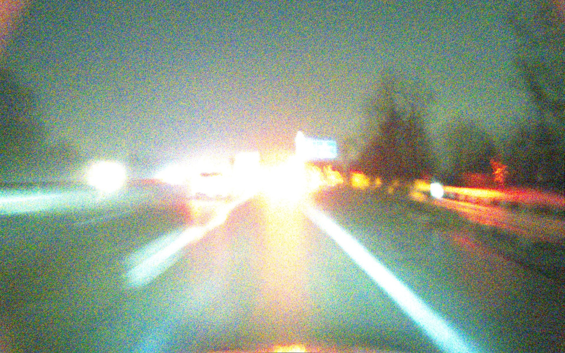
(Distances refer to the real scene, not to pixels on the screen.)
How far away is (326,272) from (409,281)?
133 centimetres

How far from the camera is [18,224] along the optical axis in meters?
13.8

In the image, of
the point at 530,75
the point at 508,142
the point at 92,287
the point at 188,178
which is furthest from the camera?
the point at 188,178

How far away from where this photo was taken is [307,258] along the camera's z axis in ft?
28.8

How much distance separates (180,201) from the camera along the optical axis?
26.2 meters

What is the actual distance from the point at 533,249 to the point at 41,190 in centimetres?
2836

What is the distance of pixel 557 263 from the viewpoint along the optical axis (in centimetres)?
852

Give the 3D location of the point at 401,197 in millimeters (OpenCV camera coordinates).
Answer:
(6397, 1272, 26480)

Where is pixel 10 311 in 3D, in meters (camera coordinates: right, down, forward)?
(-3.09, 1.47, 5.31)

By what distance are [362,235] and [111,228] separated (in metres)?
7.04

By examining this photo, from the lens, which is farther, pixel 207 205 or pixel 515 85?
pixel 207 205

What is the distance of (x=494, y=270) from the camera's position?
26.1 feet

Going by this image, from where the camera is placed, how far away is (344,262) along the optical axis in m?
8.48

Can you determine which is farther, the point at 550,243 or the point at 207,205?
the point at 207,205

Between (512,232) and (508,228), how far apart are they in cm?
14

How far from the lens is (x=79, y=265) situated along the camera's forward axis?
792 cm

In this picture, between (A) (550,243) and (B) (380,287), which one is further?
(A) (550,243)

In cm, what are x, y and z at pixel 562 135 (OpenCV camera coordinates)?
(1095, -144, 1890)

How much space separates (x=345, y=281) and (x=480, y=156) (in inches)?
742

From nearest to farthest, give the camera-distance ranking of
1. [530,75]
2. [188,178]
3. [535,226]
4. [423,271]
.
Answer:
[423,271] → [535,226] → [530,75] → [188,178]

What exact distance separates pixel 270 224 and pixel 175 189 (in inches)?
511

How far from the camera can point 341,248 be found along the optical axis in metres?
10.1

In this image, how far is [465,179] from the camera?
29995mm
